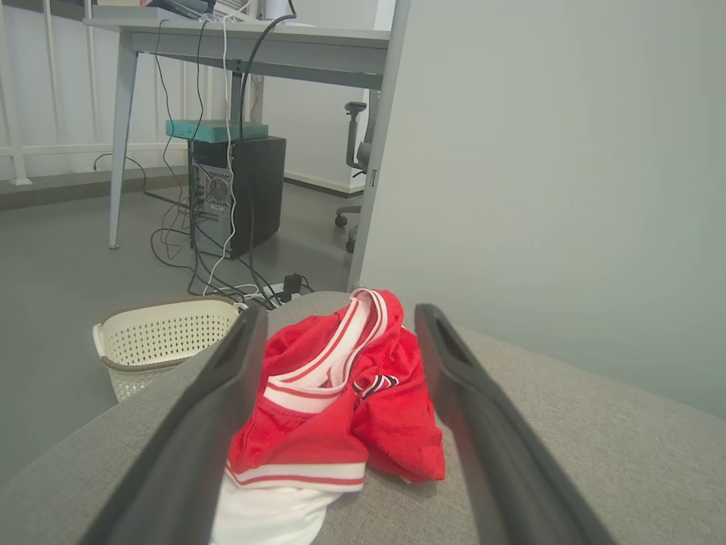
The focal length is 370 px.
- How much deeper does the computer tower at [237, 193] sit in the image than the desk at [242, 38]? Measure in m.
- 0.547m
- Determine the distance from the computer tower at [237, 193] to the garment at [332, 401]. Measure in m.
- 1.295m
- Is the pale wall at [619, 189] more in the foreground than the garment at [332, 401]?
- no
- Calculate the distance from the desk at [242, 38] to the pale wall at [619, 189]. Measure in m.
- 0.837m
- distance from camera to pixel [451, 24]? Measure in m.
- 0.653m
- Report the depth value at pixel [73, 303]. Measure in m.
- 1.070m
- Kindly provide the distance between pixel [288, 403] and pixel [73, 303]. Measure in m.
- 1.170m
